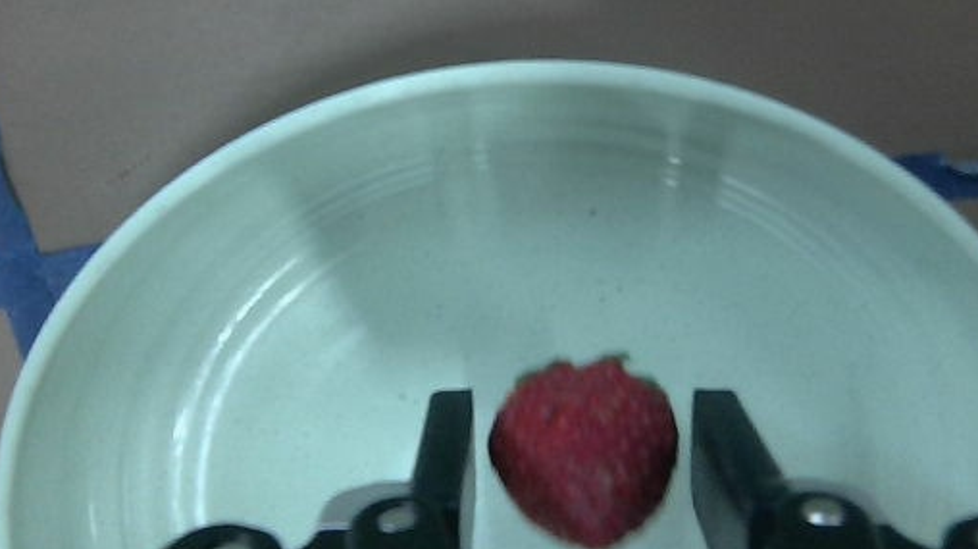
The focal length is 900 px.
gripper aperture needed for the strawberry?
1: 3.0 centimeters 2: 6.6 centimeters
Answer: 1
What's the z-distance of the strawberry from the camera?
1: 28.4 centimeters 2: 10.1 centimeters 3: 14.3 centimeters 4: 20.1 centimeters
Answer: 3
